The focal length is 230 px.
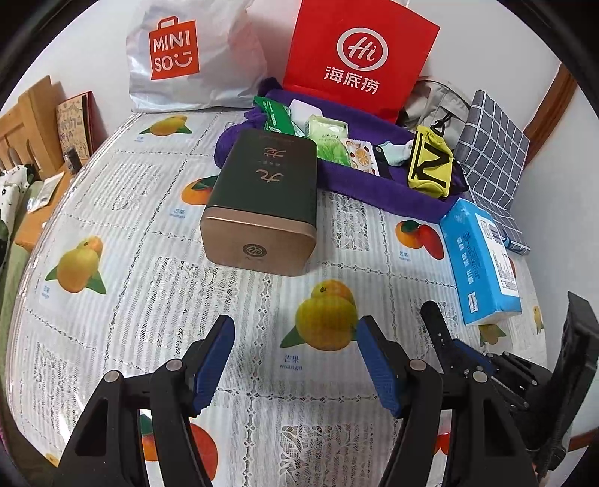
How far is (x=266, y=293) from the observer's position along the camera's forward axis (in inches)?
7.29

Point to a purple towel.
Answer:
(359, 187)

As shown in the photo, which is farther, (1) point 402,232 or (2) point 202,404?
(1) point 402,232

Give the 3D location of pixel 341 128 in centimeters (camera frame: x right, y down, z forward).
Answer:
(5.9, -16.8, 25.5)

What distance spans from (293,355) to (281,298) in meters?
0.047

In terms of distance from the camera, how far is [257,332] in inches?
6.60

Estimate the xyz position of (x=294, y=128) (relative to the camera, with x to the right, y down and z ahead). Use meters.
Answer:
(-0.001, -0.164, 0.253)

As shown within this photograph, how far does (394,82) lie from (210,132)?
1.046 feet

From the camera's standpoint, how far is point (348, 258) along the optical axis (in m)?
0.220

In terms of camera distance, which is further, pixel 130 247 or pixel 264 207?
pixel 130 247

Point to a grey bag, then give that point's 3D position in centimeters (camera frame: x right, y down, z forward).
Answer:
(438, 105), at (28.2, -30.6, 31.1)

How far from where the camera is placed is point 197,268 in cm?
18.1

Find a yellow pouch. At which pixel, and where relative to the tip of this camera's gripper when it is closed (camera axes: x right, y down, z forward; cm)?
(429, 165), offset (19.3, -17.2, 14.1)

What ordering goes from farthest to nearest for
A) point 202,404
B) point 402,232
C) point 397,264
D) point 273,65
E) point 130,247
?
point 273,65 → point 402,232 → point 397,264 → point 130,247 → point 202,404

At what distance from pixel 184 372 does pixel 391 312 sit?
0.186 metres

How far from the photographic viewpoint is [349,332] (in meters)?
0.183

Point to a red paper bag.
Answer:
(359, 56)

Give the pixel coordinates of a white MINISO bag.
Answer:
(187, 56)

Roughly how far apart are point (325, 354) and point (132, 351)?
0.501ft

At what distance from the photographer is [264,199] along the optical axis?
0.151 m

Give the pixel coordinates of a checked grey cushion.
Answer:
(494, 146)

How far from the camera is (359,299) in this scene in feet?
0.658

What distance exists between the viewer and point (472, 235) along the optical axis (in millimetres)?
216
